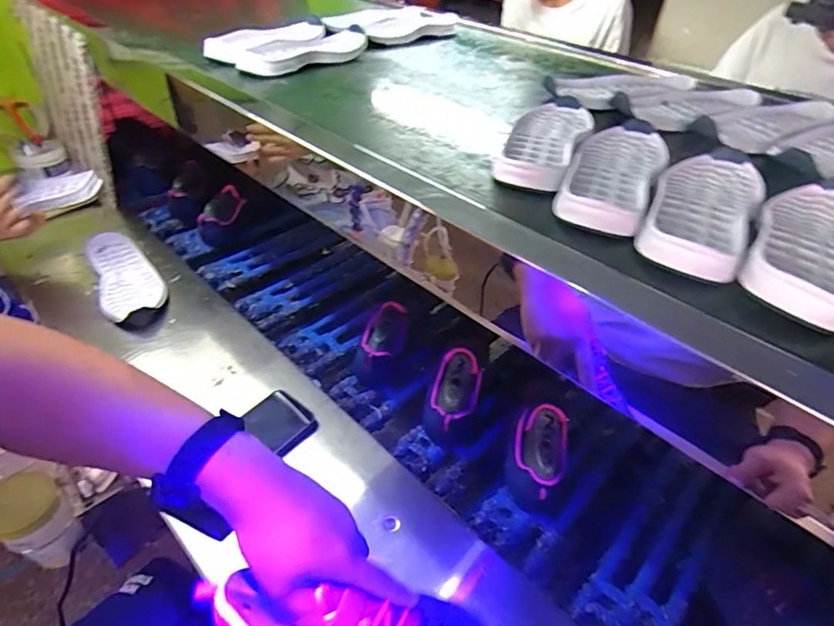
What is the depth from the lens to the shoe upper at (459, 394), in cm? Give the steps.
Edge pixels: (466, 347), (444, 432)
True size across the line of sight ≈ 12.0 cm
Apparent size = √((466 - 444)² + (432 - 347)²) = 88 px
Focal length ≈ 470 px
Distance from the camera = focal length · true size / apparent size = 470 · 12.0 / 88 = 64.1 cm
